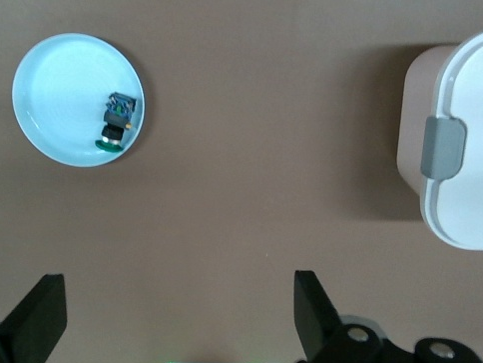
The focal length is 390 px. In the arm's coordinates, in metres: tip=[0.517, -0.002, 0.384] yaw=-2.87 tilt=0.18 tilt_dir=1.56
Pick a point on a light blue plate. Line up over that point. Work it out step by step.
Light blue plate: pixel (67, 77)
Going straight down, the gripper lands at: (213, 104)
Error right in the image ≈ -0.203 m
Error up in the image ≈ 0.041 m
Image right, in the arm's axes = (cos(yaw), sin(yaw)) = (cos(-2.87), sin(-2.87)) = (-0.963, -0.268)
Image up, in the arm's axes = (-sin(yaw), cos(yaw)) = (0.268, -0.963)
Move = error right × image right + error up × image up = -0.203 × (-0.963, -0.268) + 0.041 × (0.268, -0.963) = (0.206, 0.015) m
Target = tip + move = (0.517, -0.002) + (0.206, 0.015) = (0.723, 0.013) m
Distance to move = √(0.206² + 0.015²) = 0.207 m
Already lined up (within 0.02 m)? 0.207 ≥ 0.02, so no
